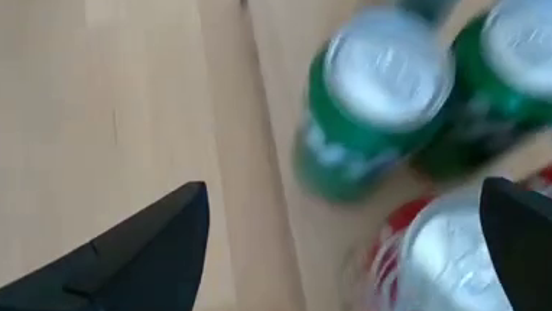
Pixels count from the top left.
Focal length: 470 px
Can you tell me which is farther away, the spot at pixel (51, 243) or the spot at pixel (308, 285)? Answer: The spot at pixel (51, 243)
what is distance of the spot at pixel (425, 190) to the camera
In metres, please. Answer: 0.308 metres
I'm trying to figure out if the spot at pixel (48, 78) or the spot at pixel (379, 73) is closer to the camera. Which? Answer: The spot at pixel (379, 73)
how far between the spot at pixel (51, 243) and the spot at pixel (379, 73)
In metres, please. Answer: 0.256 metres
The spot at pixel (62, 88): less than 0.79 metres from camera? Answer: Yes
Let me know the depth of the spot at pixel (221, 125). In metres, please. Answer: 0.364 metres
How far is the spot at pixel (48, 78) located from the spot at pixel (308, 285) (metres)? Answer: 0.257 metres
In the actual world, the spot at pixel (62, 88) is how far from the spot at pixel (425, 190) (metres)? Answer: 0.283 metres
